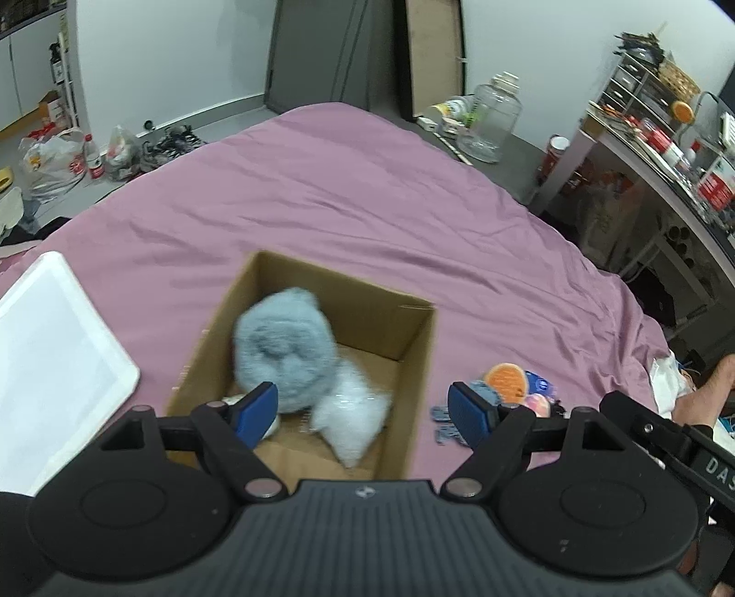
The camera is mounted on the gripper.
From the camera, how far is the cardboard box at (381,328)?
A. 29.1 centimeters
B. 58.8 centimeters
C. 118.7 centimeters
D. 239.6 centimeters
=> A
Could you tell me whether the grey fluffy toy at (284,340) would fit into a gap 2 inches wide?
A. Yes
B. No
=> B
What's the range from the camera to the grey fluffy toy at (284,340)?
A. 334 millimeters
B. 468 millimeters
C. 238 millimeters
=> C
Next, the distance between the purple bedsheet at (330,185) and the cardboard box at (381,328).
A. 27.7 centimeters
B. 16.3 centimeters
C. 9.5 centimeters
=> A
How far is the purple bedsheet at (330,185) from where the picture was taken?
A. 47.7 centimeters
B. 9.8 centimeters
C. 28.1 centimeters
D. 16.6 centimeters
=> A
